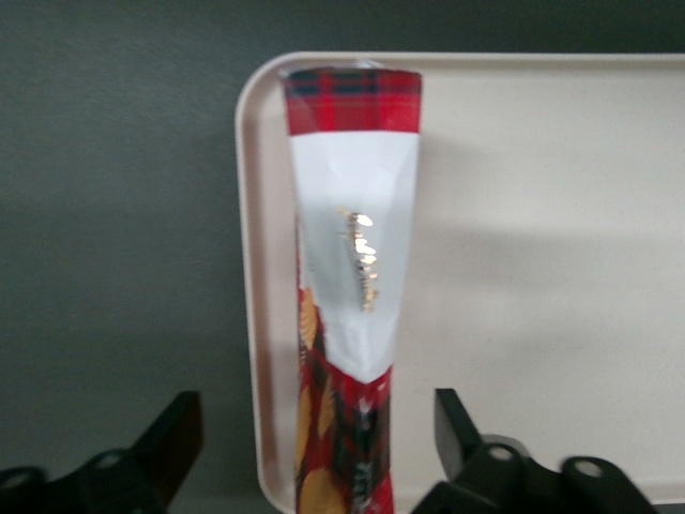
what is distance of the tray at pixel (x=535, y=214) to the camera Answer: The distance between the lens and the tray at pixel (x=535, y=214) is 232mm.
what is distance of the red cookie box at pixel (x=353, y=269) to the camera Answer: The distance between the lens and the red cookie box at pixel (x=353, y=269) is 114mm.
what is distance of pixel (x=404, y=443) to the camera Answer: The distance between the lens and pixel (x=404, y=443) is 259mm.
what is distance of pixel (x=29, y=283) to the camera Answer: The distance between the lens and pixel (x=29, y=283) is 229mm.
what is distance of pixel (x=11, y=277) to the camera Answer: The distance between the lens and pixel (x=11, y=277) is 228mm.
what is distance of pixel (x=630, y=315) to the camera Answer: The distance between the lens and pixel (x=630, y=315) is 247mm.
